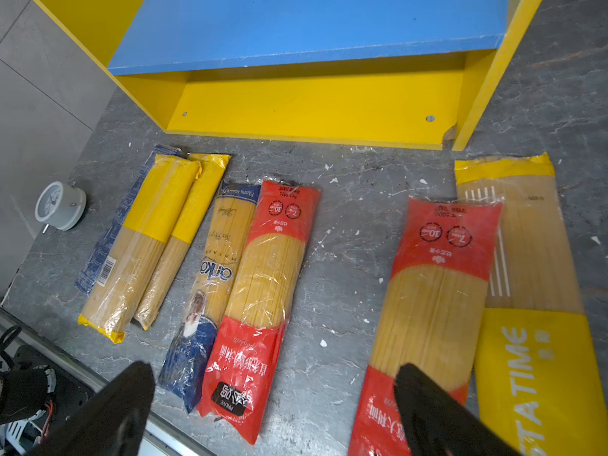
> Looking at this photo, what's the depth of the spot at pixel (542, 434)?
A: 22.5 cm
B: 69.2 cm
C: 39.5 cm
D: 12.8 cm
A
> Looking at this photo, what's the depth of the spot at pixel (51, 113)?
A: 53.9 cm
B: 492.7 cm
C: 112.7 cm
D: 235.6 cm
A
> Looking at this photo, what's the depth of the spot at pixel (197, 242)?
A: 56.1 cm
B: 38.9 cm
B
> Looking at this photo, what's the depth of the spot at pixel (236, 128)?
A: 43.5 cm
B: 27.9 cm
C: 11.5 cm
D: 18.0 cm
A
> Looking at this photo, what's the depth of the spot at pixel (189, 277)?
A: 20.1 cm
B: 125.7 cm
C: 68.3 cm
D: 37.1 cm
D
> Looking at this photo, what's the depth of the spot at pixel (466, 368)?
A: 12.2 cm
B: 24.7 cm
B
